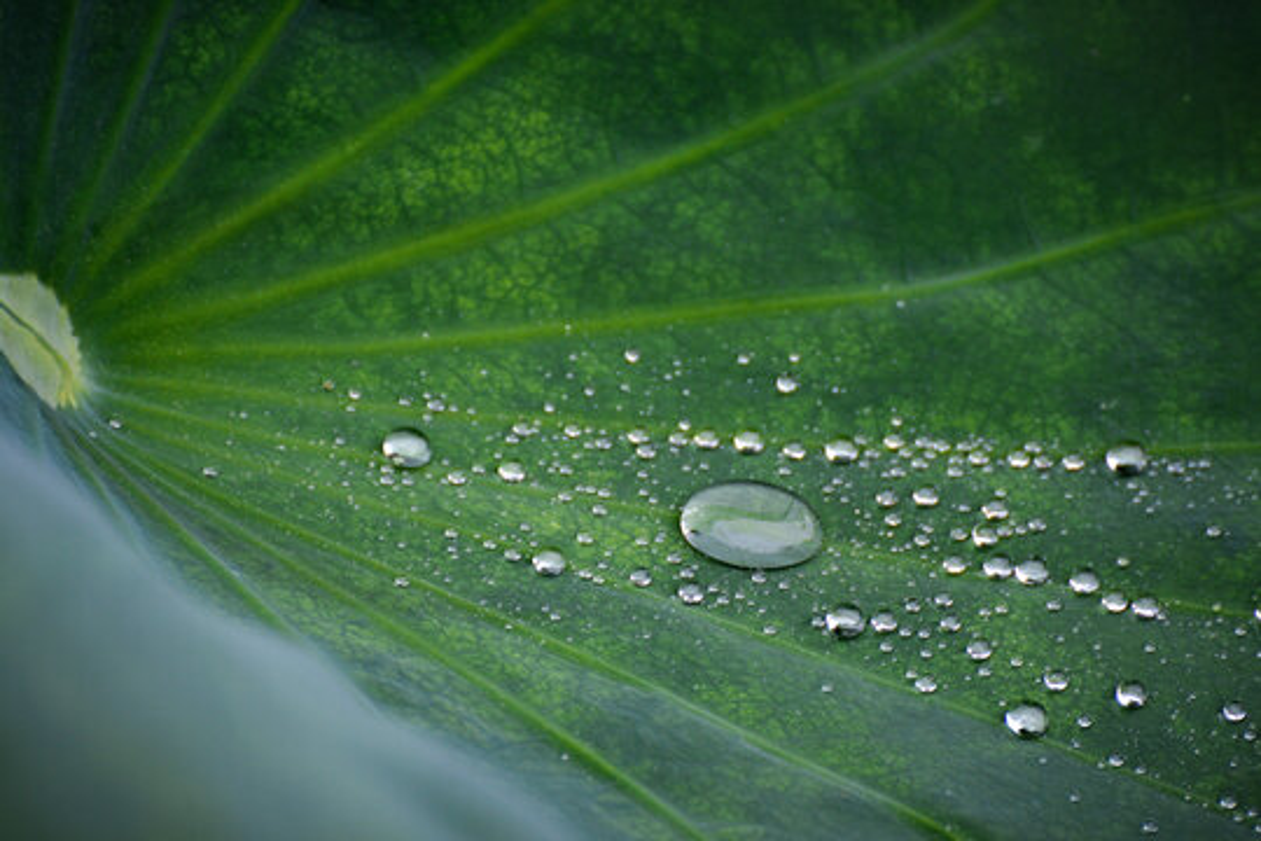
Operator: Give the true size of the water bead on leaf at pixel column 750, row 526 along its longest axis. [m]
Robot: 0.016 m.
